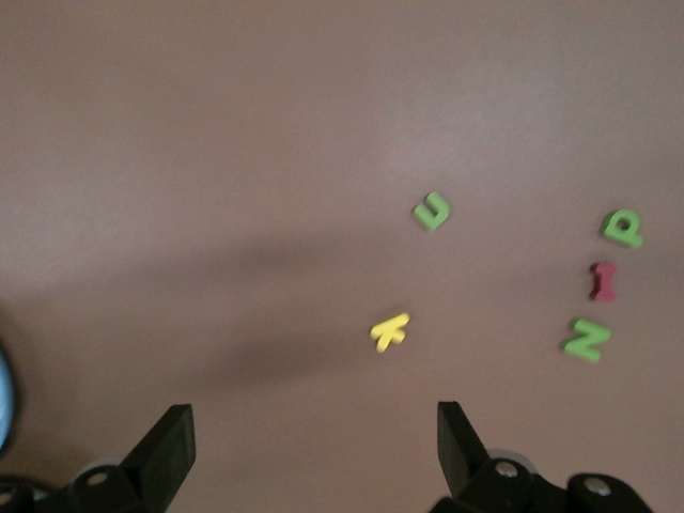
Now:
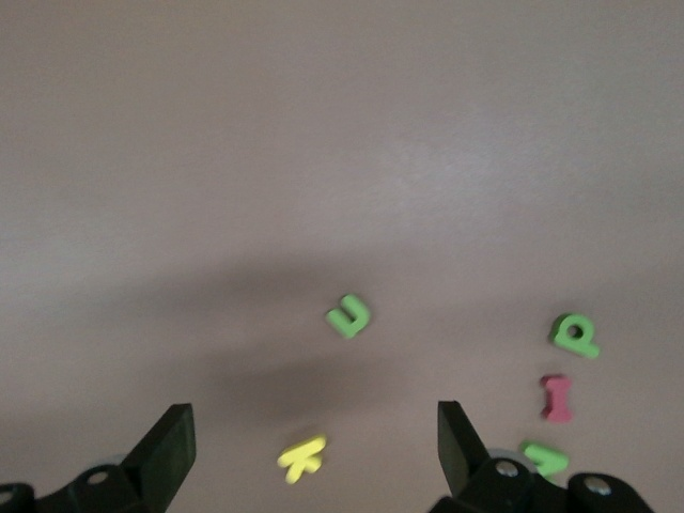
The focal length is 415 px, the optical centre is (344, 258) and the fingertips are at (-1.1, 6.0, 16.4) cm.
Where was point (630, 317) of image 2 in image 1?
[671, 212]
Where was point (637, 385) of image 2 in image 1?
[673, 270]
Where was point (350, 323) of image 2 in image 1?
[433, 217]
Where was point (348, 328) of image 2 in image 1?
[432, 221]
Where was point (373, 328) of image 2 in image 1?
[453, 221]
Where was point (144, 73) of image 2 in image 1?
out of view
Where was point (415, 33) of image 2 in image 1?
out of view
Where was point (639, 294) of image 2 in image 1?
[681, 192]
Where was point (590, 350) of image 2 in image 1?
[635, 240]
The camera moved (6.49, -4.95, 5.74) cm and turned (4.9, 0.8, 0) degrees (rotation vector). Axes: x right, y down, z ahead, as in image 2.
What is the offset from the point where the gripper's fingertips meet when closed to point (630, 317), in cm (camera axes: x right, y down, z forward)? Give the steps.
In image 1: (671, 212)
Lens distortion: small
Without the rotation = (671, 212) rotated by (-4.9, -0.8, 0) degrees = (660, 248)
Parallax in y = 248 - 317 = -69 px
Pixels from centre = 248 - 258 = -10 px
Depth = (focal length · move down - pixels from centre · move ahead) / parallax = (415 · (-4.95) - (-10) · 5.74) / (-69) = (-2054.25 - (-57.4)) / (-69) = -1996.85 / (-69) = 28.9 cm
Right of the camera ≈ 20.2 cm
Down from the camera ≈ 4.2 cm
Offset = (right, down, depth) - fingertips = (20.2, 4.2, 28.9) - (-1.1, 6.0, 16.4) = (21.3, -1.8, 12.5) cm
Would closing now pinch that exact spot? no
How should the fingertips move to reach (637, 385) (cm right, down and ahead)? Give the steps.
In image 1: (673, 270)
Lens distortion: small
Without the rotation = (673, 270) rotated by (-4.9, -0.8, 0) degrees = (666, 305)
Parallax in y = 305 - 385 = -80 px
Pixels from centre = 305 - 258 = 47 px
Depth = (focal length · move down - pixels from centre · move ahead) / parallax = (415 · (-4.95) - 47 · 5.74) / (-80) = (-2054.25 - 269.78) / (-80) = -2324.03 / (-80) = 29.1 cm
Right of the camera ≈ 20.9 cm
Down from the camera ≈ 9.0 cm
Offset = (right, down, depth) - fingertips = (20.9, 9.0, 29.1) - (-1.1, 6.0, 16.4) = (22.0, 3.0, 12.7) cm
Would closing now pinch that exact spot? no
